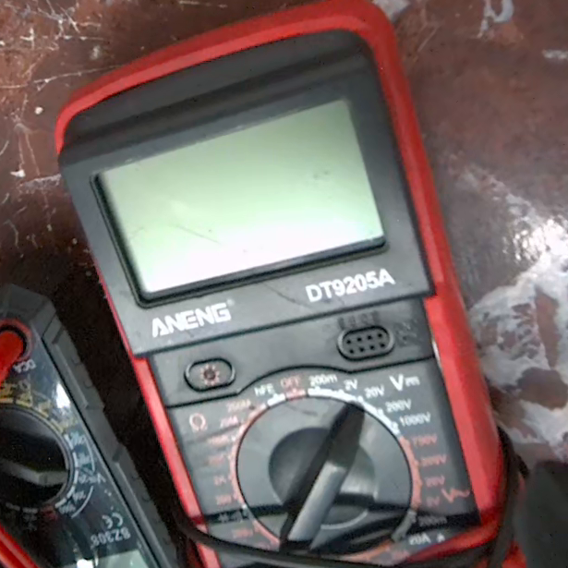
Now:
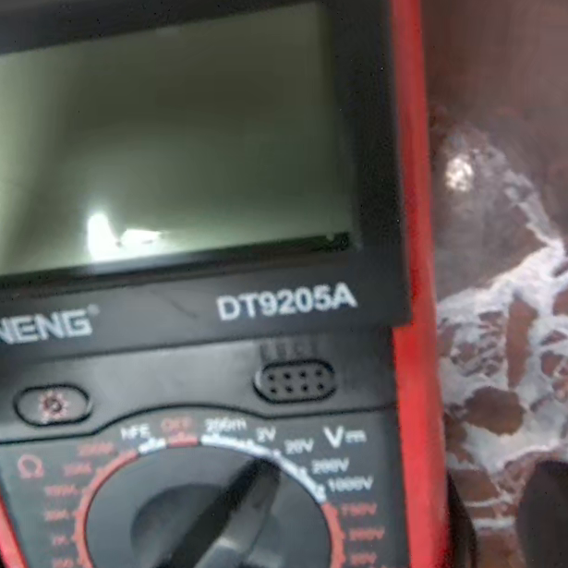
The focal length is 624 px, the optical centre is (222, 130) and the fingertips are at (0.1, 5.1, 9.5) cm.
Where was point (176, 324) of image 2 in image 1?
[282, 308]
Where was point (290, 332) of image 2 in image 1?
[356, 306]
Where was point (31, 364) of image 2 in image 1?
[195, 345]
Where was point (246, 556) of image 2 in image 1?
[348, 479]
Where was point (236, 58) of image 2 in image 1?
[301, 137]
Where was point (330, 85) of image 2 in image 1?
[358, 146]
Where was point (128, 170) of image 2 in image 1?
[246, 211]
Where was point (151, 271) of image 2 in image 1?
[264, 273]
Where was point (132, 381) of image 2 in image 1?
[259, 352]
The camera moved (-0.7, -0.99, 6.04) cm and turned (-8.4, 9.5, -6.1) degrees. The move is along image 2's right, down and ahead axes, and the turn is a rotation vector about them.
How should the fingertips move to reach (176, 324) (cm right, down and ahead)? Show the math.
Match in image 1: (282, 308)
Lens distortion: small
With the camera's turn undone = (282, 308) rotated by (8.4, -9.5, 6.1) degrees = (164, 212)
Disparity in y = 212 − 324 = -112 px
Pixels from centre = 212 − 130 = 82 px
Depth = (focal length × move down − pixels from centre × move ahead) / disparity = (624 × (-0.99) − 82 × 6.04) / (-112) = (-617.76 − 495.28) / (-112) = -1113.04 / (-112) = 9.9 cm
Right of the camera ≈ -0.7 cm
Down from the camera ≈ 2.9 cm
From the fingertips = (right, down, depth) − fingertips = (-0.7, 2.9, 9.9) − (0.1, 5.1, 9.5) = (-0.8, -2.2, 0.4) cm
Between the fingers? maybe
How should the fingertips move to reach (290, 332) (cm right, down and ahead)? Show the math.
Match in image 1: (356, 306)
Lens distortion: small
With the camera's turn undone = (356, 306) rotated by (8.4, -9.5, 6.1) degrees = (235, 215)
Disparity in y = 215 − 332 = -117 px
Pixels from centre = 215 − 130 = 85 px
Depth = (focal length × move down − pixels from centre × move ahead) / disparity = (624 × (-0.99) − 85 × 6.04) / (-117) = (-617.76 − 513.4) / (-117) = -1131.16 / (-117) = 9.7 cm
Right of the camera ≈ 1.0 cm
Down from the camera ≈ 2.9 cm
From the fingertips = (right, down, depth) − fingertips = (1.0, 2.9, 9.7) − (0.1, 5.1, 9.5) = (0.9, -2.2, 0.2) cm
Between the fingers? no
